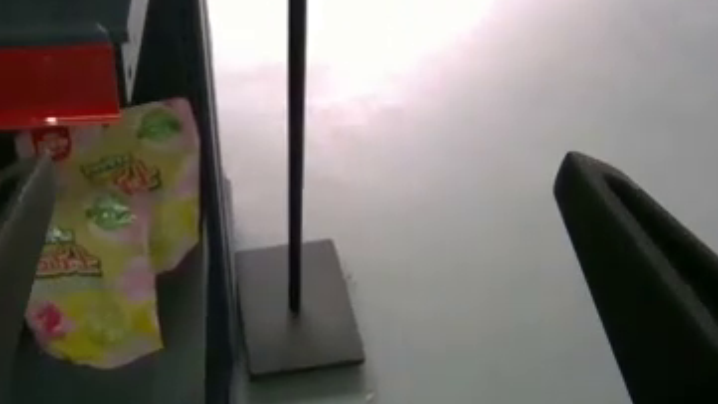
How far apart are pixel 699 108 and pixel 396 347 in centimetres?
118.3

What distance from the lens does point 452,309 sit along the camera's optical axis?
4.608ft

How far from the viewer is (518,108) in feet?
6.09

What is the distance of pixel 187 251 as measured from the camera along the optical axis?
73.4cm

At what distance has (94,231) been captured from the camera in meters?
0.54

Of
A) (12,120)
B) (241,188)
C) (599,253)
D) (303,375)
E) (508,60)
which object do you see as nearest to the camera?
(599,253)

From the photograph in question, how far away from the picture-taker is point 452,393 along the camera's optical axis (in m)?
1.28

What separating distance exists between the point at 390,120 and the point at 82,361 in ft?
4.12

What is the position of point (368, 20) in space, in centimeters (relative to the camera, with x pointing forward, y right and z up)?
(204.1, 2.4, 55.9)

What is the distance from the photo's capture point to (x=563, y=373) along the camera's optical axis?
4.401 feet

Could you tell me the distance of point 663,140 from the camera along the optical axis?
184.5 cm

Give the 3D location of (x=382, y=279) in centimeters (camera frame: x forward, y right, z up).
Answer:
(142.9, 4.5, -16.8)

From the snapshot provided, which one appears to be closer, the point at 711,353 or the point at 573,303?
the point at 711,353

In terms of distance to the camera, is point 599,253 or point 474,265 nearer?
point 599,253

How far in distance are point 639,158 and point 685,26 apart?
0.67 metres

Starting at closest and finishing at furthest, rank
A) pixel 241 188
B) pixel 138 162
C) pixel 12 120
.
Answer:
pixel 12 120
pixel 138 162
pixel 241 188

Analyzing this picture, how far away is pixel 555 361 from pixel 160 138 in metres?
1.00

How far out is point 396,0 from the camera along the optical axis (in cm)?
212.4

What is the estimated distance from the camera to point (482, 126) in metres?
1.79

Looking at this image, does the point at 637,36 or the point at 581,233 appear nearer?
the point at 581,233

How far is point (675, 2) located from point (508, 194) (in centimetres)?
111.4

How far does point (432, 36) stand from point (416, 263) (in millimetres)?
843

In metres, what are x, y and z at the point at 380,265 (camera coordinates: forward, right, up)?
(1.453, 0.042, -0.141)
